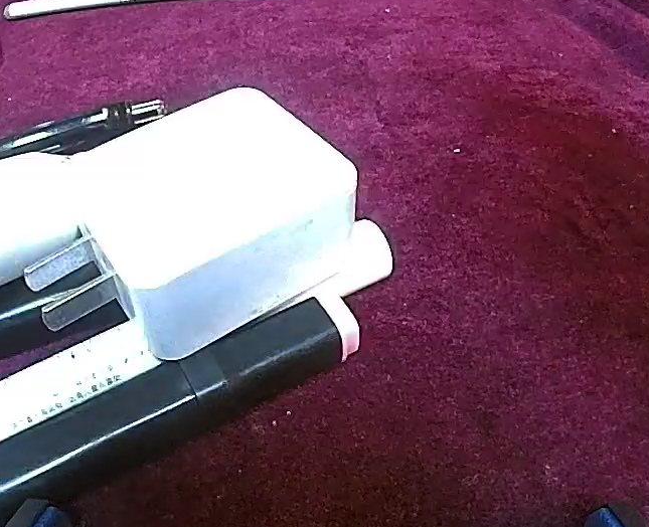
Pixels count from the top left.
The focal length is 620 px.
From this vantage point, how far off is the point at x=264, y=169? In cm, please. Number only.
11.9

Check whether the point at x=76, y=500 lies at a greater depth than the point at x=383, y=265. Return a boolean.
False

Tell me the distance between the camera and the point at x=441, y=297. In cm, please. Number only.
14.5

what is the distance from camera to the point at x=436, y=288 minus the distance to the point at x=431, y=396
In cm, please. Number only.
2.0

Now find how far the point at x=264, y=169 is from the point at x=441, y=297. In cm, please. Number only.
5.4

